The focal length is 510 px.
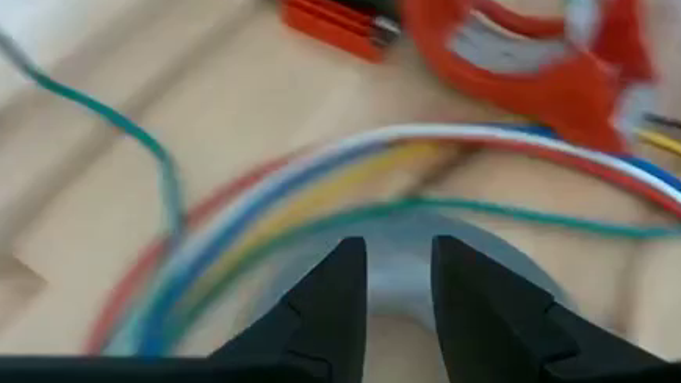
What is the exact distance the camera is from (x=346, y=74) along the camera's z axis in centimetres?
27.9

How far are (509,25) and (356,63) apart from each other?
85mm

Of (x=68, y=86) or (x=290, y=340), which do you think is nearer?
(x=290, y=340)

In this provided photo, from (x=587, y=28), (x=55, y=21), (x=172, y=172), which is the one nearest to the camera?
(x=587, y=28)

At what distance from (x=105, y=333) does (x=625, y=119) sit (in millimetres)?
264

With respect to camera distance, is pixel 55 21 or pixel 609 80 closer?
pixel 609 80

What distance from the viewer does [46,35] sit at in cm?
27.0

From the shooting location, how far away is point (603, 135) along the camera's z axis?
0.249 m

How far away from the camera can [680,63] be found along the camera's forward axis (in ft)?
1.019

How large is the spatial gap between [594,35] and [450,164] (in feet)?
0.299

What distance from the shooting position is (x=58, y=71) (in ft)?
0.856

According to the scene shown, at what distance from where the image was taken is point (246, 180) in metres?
0.244

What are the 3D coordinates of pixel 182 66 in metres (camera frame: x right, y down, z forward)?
(-0.085, -0.067, 0.270)

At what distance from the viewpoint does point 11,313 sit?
8.13 inches

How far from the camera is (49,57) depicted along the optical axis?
0.264 m

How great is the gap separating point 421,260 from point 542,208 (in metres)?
0.070

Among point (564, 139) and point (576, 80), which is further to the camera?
point (564, 139)

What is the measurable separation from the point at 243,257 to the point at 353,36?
0.132 m

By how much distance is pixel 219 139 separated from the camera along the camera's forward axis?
252mm

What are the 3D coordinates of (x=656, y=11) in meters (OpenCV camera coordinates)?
(0.211, -0.120, 0.331)

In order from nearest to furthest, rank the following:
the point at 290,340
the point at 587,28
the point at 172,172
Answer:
the point at 290,340 → the point at 587,28 → the point at 172,172

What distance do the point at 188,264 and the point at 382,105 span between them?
0.128 m

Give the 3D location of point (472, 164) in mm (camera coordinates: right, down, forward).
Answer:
(67, -14, 259)
